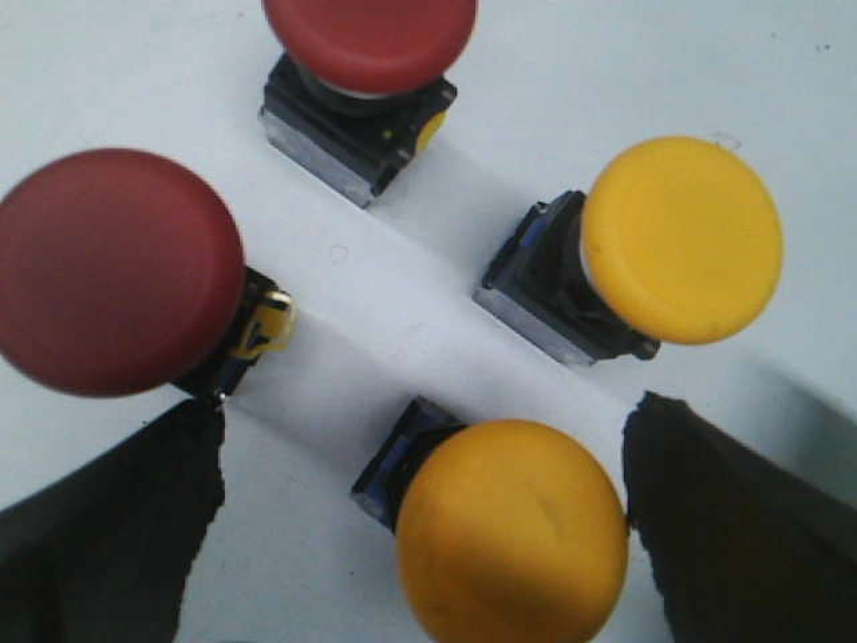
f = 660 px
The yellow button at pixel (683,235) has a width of 0.038 m.
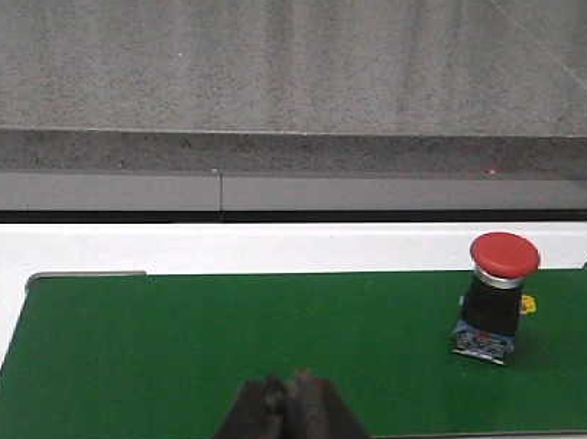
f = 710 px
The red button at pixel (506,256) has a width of 0.039 m.
